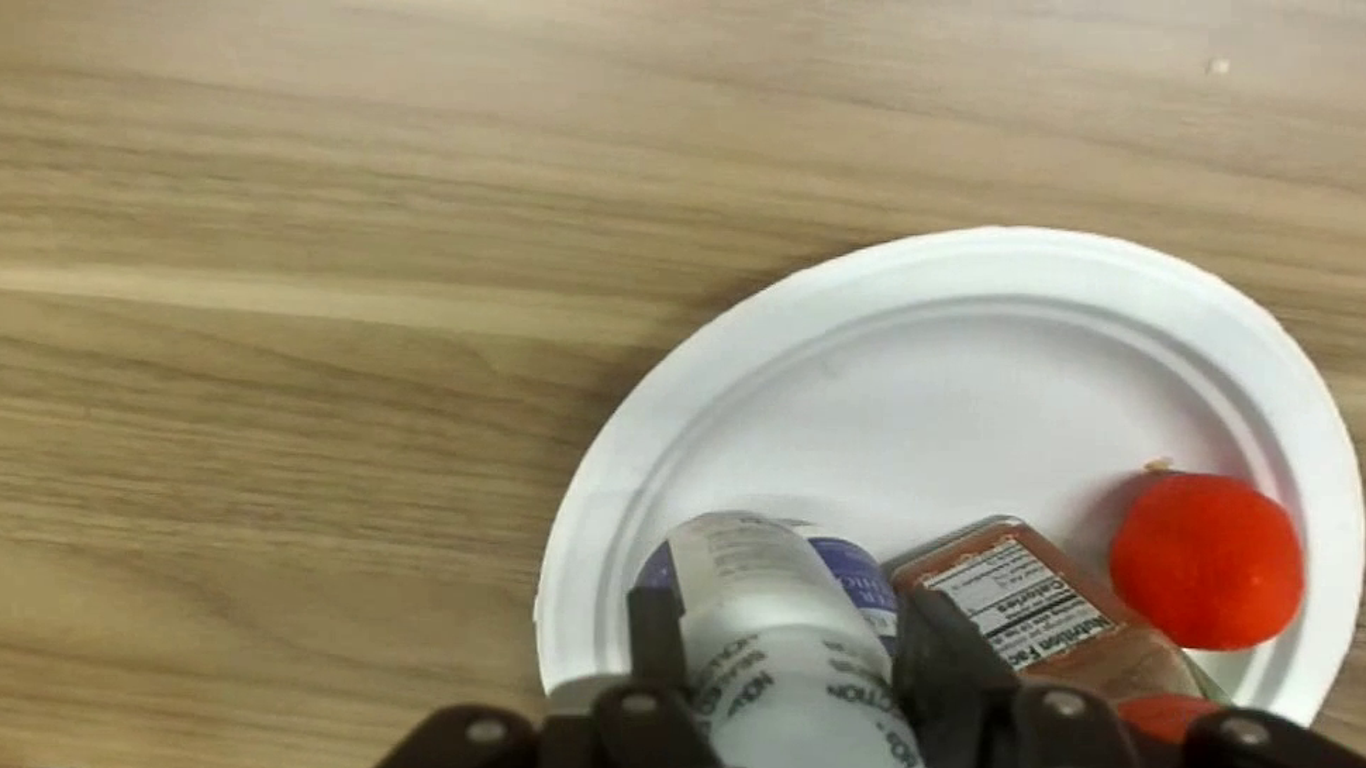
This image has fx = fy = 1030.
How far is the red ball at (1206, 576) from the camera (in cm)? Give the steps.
Actual size ~ 4.4 cm
Endpoints: (1200, 650), (1215, 474)
Size in the image = sqrt((1215 - 1200)**2 + (650 - 474)**2) = 177 px
Distance from the camera = focal length * actual size / size in the image = 1030 * 4.4 / 177 = 25.6 cm
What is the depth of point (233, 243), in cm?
26.7
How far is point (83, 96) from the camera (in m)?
0.255
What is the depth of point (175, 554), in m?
0.303
